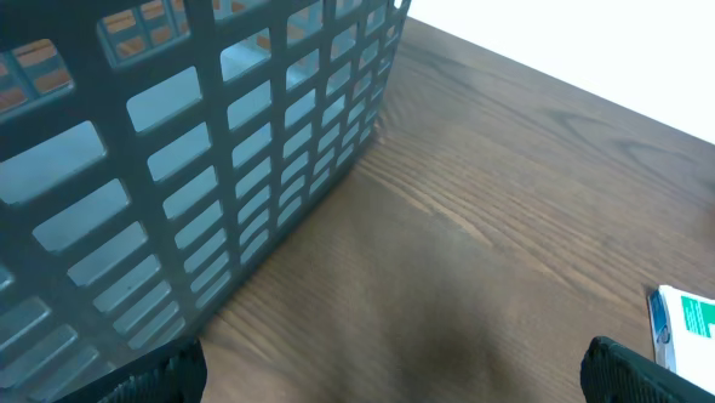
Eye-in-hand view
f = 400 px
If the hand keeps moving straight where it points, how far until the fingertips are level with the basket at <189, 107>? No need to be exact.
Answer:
That'd be 6 cm.
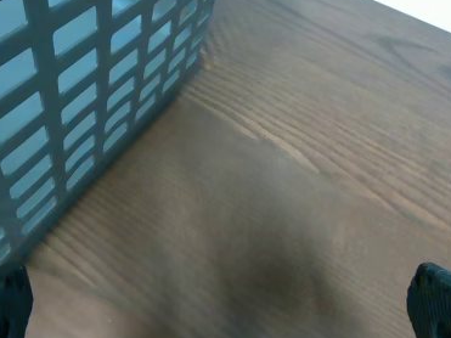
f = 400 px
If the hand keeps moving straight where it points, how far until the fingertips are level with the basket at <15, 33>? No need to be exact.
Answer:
That'd be 6 cm.
